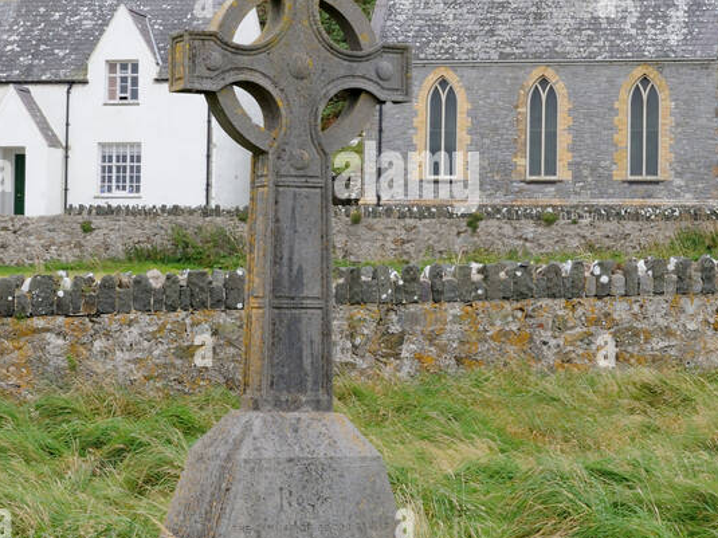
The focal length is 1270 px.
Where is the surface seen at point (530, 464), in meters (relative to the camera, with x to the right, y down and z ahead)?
(1.06, 1.21, 7.80)

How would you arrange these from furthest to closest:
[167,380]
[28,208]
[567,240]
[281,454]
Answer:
1. [28,208]
2. [567,240]
3. [167,380]
4. [281,454]

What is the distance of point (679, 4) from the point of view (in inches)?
1357

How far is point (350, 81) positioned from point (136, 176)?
2855 centimetres

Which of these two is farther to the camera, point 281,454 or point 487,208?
point 487,208

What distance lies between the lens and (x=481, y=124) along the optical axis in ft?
115

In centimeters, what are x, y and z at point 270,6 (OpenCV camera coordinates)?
(-44, -132, 633)

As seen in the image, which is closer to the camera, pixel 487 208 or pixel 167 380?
pixel 167 380

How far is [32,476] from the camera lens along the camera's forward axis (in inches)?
301

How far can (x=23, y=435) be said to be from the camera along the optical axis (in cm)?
913

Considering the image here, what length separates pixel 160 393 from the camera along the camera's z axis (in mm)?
11313

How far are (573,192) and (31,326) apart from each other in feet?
81.3

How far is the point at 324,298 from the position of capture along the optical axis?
20.1 ft

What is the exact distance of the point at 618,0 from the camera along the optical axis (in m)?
35.0

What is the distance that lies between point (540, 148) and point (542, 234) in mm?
7806

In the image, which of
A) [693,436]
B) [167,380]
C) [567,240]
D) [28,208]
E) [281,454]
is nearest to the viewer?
[281,454]

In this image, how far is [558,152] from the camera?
34.5m

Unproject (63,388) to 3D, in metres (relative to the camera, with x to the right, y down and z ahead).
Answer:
(-2.62, 1.06, 11.42)

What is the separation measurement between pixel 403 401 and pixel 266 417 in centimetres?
498

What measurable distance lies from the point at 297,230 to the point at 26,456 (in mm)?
3518

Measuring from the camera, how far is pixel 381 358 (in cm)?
1227

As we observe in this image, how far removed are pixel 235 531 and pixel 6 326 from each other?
6553mm

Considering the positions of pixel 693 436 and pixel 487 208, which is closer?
pixel 693 436
